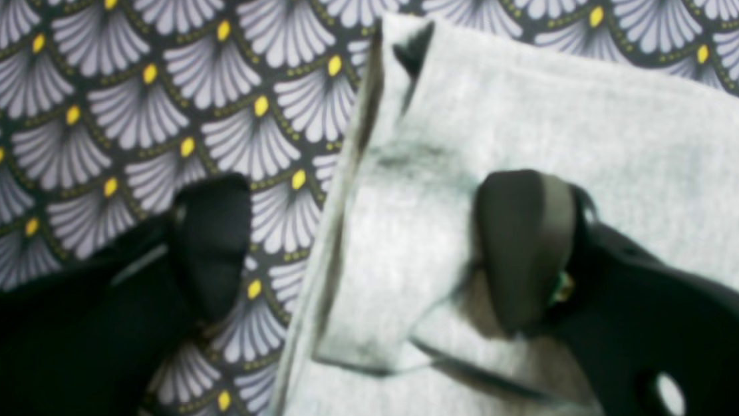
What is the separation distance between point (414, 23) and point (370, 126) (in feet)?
0.115

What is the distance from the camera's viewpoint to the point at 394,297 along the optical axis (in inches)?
4.04

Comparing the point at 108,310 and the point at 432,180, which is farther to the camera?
the point at 432,180

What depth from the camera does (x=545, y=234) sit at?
0.074 metres

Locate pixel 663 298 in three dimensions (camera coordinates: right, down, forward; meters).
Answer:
(0.048, 0.015, 0.058)

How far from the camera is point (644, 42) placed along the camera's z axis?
11.5 centimetres

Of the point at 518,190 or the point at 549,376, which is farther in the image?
the point at 549,376

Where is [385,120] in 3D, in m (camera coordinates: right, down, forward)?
(0.005, -0.027, 0.115)

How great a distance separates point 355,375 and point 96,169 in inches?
4.20

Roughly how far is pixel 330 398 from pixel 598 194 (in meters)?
0.107

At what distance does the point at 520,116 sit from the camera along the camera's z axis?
0.380 ft

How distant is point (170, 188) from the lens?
0.117 metres

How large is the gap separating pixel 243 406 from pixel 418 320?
6.8cm

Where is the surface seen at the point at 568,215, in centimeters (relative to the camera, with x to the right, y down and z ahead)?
(4.1, 0.2, 7.4)

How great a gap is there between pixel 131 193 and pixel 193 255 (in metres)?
0.058

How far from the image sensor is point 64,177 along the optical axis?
4.61 inches

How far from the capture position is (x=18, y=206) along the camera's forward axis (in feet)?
0.386

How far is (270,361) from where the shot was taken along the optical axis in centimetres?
11.8

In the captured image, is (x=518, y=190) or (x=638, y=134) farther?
(x=638, y=134)

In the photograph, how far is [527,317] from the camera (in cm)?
8.4

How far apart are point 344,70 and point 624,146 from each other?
9.3 centimetres
